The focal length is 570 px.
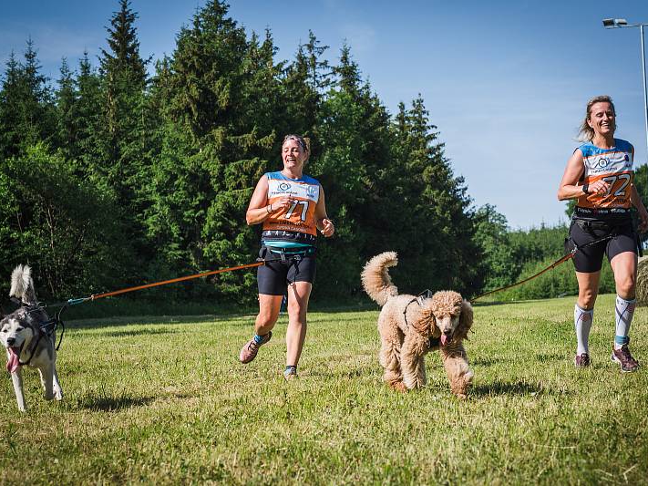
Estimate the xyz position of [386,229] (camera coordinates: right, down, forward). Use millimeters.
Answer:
(4126, -897, 37547)

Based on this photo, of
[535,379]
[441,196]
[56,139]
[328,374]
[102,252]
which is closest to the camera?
[535,379]

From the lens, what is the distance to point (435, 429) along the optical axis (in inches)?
157

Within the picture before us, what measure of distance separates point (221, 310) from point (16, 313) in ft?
68.1

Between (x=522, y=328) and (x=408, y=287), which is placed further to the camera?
(x=408, y=287)

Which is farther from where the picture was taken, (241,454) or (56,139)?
(56,139)

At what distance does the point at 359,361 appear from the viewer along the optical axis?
776 cm

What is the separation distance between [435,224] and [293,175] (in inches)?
1400

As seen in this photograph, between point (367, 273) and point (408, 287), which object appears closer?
point (367, 273)

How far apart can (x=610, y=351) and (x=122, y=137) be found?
30.4 meters

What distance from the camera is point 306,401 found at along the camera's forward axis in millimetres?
5073

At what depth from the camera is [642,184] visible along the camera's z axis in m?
74.8

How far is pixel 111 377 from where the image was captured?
7091mm

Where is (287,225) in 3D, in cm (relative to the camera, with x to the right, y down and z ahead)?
(-40, -19, 628)

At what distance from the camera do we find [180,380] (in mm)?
6747

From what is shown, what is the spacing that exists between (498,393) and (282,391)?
2031 mm

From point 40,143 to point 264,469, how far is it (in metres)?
26.9

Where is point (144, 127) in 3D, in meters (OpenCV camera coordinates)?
(-10.26, -6.62, 32.91)

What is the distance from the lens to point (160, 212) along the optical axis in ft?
92.4

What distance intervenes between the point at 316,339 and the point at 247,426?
6.54m

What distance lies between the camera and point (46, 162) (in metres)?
24.2

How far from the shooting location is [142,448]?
3.93 meters

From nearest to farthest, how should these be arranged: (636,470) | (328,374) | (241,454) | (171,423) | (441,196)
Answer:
(636,470)
(241,454)
(171,423)
(328,374)
(441,196)
